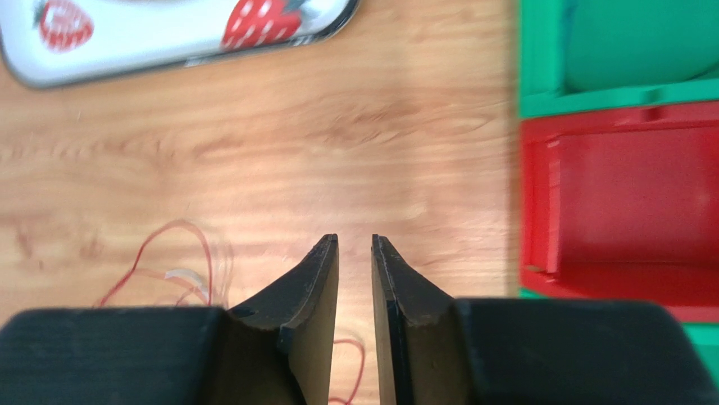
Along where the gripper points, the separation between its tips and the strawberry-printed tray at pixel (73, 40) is 254mm.
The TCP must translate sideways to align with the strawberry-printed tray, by 269mm left.
